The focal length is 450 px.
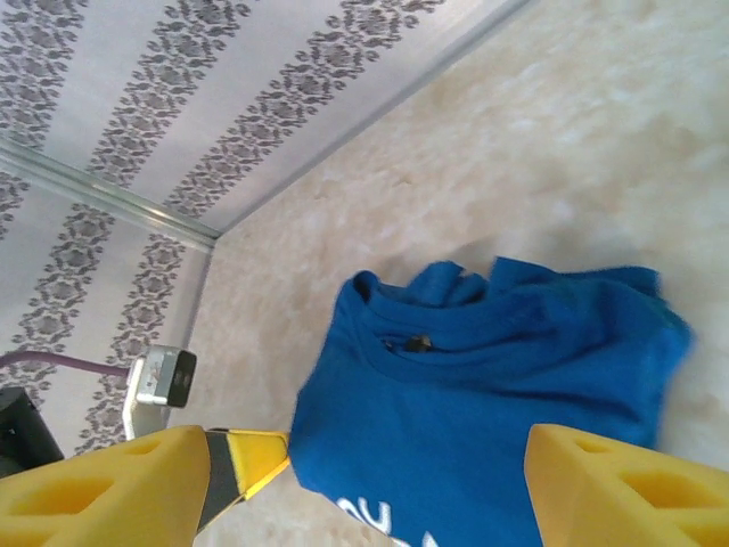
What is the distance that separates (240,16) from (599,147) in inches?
15.60

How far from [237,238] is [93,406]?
35.6 centimetres

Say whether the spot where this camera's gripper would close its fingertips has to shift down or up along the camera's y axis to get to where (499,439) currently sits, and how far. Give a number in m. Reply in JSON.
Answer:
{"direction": "down", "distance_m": 0.043}

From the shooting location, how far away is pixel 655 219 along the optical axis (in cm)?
24.4

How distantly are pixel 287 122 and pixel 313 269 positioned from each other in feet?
0.747

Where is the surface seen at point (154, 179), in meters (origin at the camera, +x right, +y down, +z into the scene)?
(-0.362, -0.170, 0.767)

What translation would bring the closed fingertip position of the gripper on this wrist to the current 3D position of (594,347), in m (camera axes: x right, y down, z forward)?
(0.107, -0.003, 0.115)

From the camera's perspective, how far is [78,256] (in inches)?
29.73

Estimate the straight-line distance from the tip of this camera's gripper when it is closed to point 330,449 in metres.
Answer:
0.234

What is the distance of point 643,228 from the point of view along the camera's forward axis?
0.247 metres

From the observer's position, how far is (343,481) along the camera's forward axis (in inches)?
11.75

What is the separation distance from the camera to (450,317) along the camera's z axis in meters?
0.274

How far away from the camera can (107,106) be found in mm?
621

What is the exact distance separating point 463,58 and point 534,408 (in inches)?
14.12

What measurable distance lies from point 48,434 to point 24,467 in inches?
0.94

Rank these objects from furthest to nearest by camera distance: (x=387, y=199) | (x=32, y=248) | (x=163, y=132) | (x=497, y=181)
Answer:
(x=32, y=248) → (x=163, y=132) → (x=387, y=199) → (x=497, y=181)

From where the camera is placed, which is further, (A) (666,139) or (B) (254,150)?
(B) (254,150)

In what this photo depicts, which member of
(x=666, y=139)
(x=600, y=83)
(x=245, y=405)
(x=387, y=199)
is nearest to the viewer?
(x=666, y=139)

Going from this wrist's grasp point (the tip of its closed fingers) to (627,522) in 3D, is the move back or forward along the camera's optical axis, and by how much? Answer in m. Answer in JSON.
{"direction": "back", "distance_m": 0.033}

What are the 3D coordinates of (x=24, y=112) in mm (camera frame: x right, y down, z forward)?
(-496, -242, 646)

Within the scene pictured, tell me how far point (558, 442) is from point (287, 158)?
654mm

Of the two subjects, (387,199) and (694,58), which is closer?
(694,58)

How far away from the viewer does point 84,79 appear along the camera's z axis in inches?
22.80

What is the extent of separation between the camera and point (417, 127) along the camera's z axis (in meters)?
0.457

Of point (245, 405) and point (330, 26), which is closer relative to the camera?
point (330, 26)

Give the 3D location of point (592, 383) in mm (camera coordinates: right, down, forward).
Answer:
(102, 47, 198)

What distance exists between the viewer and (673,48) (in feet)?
0.887
